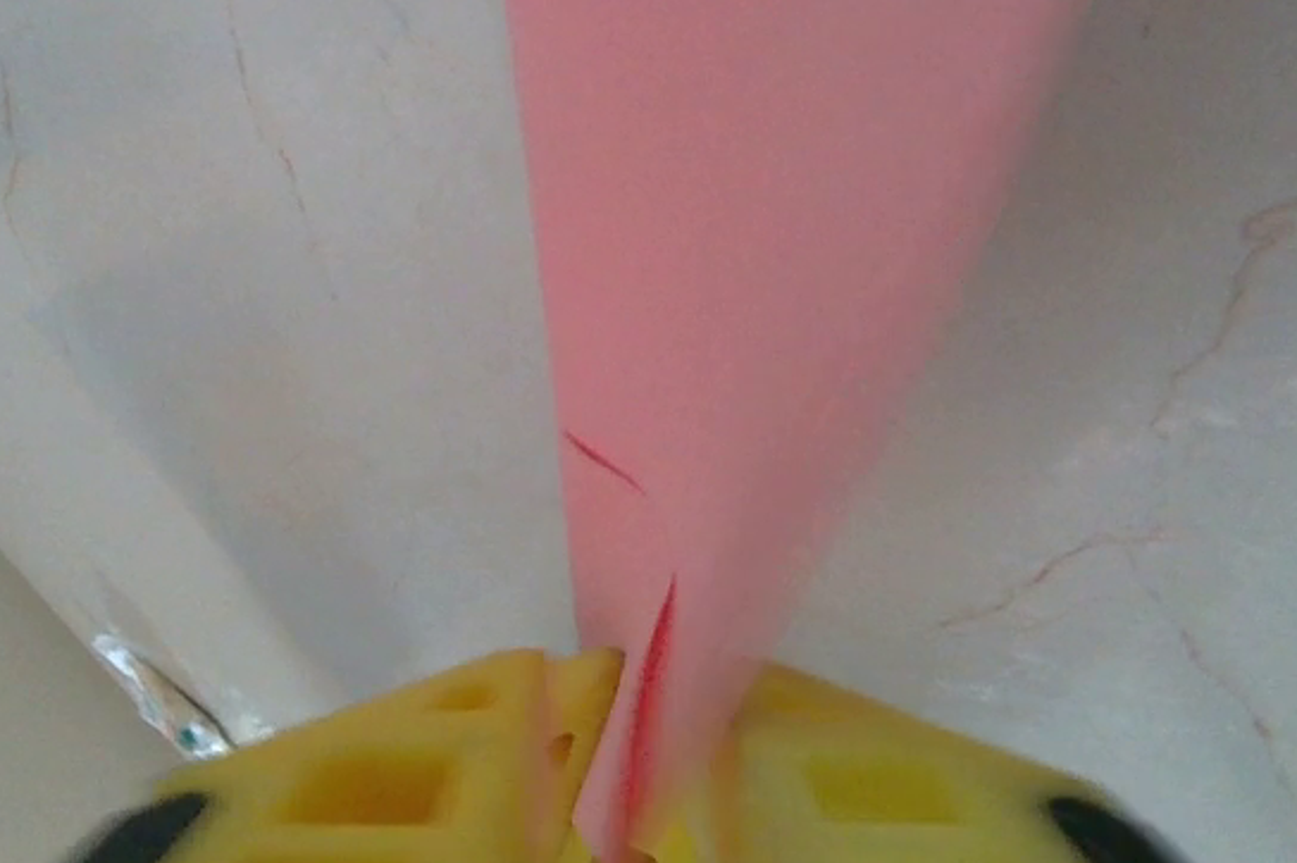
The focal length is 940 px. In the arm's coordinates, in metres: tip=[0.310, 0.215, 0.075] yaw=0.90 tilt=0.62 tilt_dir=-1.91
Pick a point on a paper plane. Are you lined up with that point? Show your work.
Paper plane: pixel (787, 194)
Going straight down, the gripper lands at: (866, 379)
Gap right in the image ≈ -0.015 m
Gap up in the image ≈ 0.025 m
Image right, in the arm's axes = (cos(yaw), sin(yaw)) = (cos(0.90), sin(0.90)) = (0.622, 0.783)
Image up, in the arm's axes = (-sin(yaw), cos(yaw)) = (-0.783, 0.622)
Move = gap right · image right + gap up · image up = -0.015 · (0.622, 0.783) + 0.025 · (-0.783, 0.622) = (-0.029, 0.004) m
Goal = tip + move = (0.310, 0.215) + (-0.029, 0.004) = (0.281, 0.219) m
Length of the move = √((-0.029)² + 0.004²) = 0.029 m
Lined up (within 0.02 m)? 0.029 ≥ 0.02, so no
